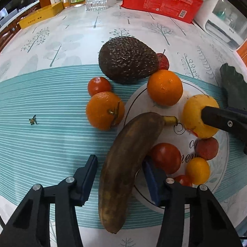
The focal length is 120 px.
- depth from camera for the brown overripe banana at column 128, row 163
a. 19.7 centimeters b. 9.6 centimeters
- b. 9.6 centimeters
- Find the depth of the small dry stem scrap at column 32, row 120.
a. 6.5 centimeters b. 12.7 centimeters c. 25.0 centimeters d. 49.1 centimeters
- b. 12.7 centimeters
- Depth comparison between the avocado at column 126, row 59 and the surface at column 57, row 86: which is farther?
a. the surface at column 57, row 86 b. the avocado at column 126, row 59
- a. the surface at column 57, row 86
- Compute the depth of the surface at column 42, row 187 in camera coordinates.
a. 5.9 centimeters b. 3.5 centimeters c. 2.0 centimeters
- a. 5.9 centimeters
